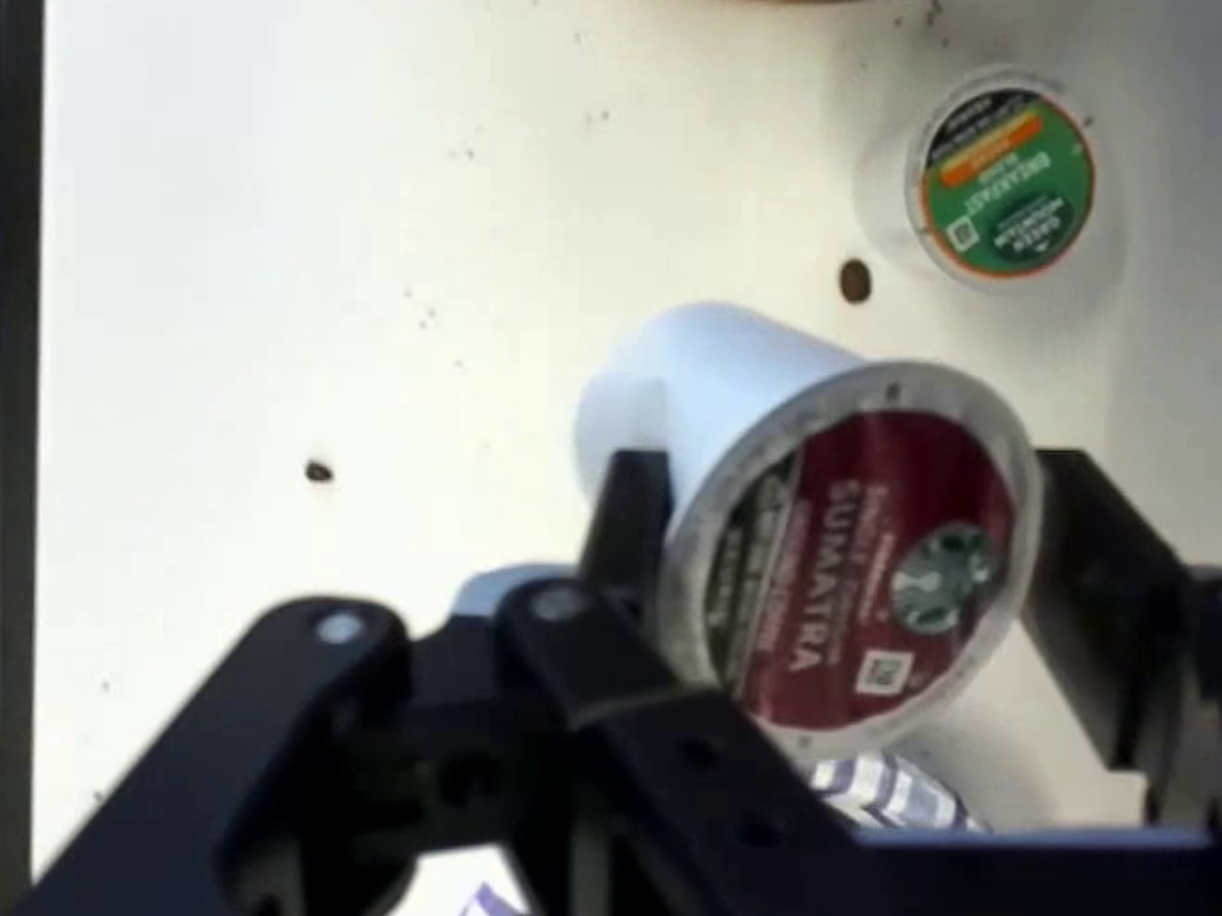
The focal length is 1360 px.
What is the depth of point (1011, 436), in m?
0.15
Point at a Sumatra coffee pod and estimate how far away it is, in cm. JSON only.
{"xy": [853, 466], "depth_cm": 15.0}
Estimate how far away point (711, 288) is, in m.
0.33
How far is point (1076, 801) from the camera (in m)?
0.35
